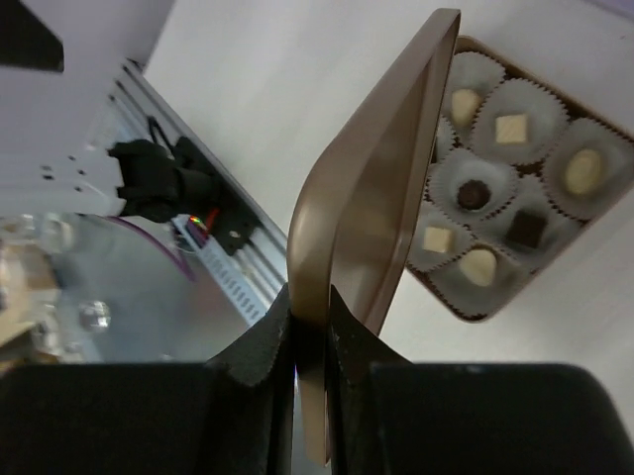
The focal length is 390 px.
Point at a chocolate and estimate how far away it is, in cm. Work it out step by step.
Location: (474, 193)
Opposite edges: (457, 195), (490, 195)
Size in the image = 490 − 457 = 33 px
Actual size ≈ 2.9 cm
Distance = focal length × actual size / size in the image = 390 × 2.9 / 33 = 34.3 cm
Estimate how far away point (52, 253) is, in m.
0.82
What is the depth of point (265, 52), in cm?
50.0
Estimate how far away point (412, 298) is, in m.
0.41
